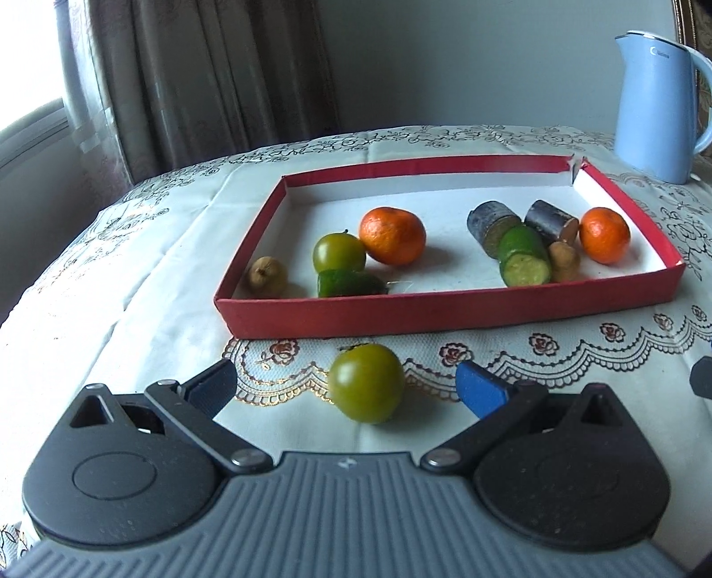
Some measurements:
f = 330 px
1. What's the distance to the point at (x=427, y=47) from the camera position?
892 millimetres
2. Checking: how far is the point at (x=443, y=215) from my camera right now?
275 millimetres
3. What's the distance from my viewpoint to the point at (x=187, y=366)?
186 millimetres
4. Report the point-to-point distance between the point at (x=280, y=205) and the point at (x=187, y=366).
175 millimetres
